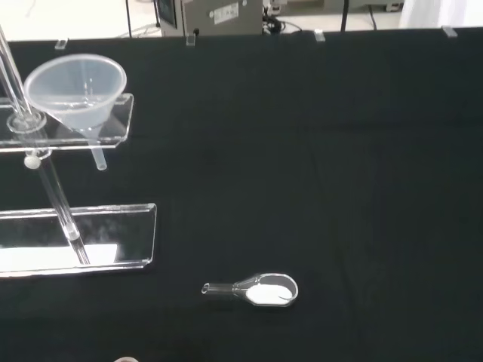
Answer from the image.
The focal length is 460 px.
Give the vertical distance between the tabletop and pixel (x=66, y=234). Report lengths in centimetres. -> Its height is 1.6 cm.
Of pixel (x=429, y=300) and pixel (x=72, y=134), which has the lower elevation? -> Pixel (x=429, y=300) is lower.
